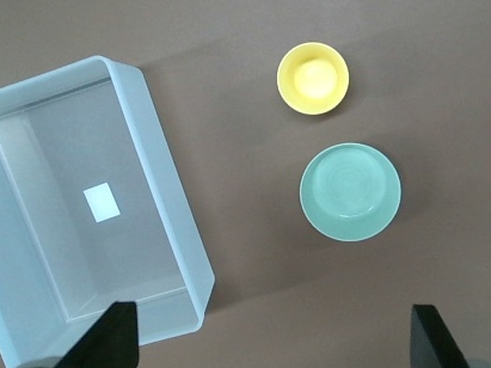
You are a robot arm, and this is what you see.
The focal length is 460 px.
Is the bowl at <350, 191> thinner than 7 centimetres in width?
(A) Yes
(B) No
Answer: (B)
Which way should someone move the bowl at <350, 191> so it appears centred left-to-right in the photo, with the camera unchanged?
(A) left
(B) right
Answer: (A)
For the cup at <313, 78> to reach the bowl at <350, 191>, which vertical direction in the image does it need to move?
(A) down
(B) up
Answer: (A)
